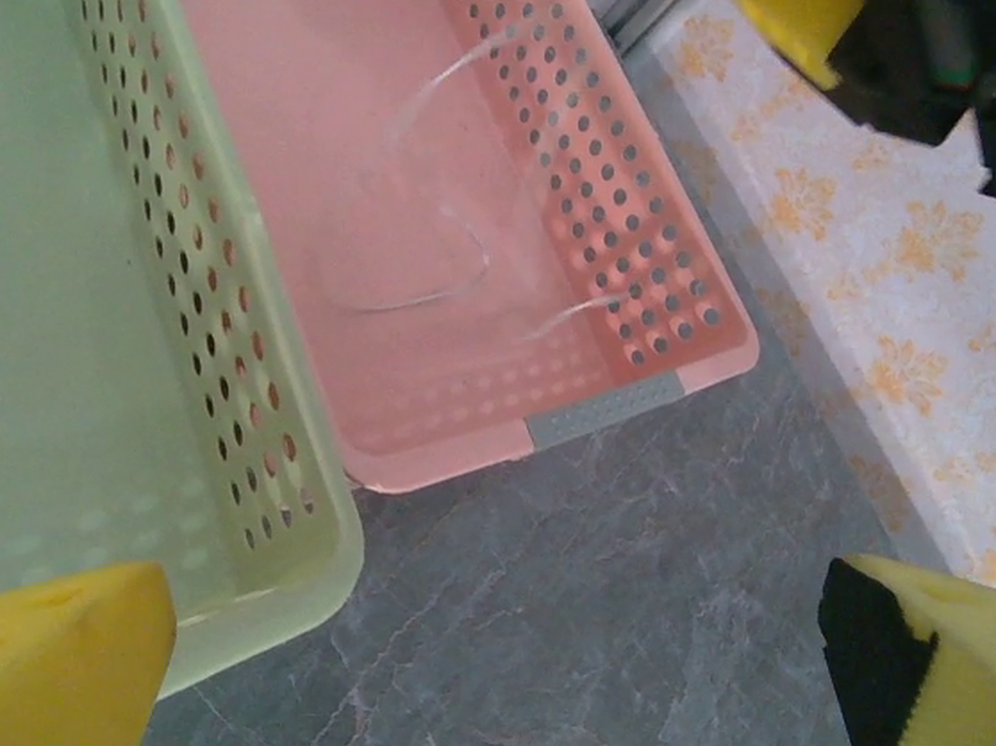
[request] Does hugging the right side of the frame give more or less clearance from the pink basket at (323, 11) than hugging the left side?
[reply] more
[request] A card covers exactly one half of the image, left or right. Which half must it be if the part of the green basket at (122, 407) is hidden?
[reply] left
